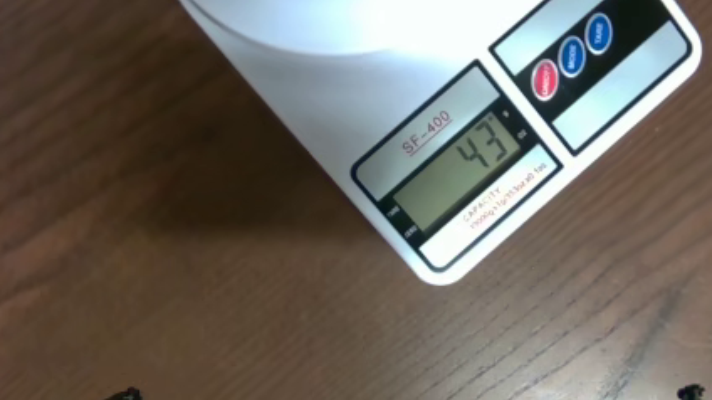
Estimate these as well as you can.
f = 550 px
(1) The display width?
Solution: 0.02 m
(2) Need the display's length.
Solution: 0.05 m
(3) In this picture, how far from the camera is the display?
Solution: 0.22 m
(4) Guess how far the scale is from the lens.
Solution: 0.21 m
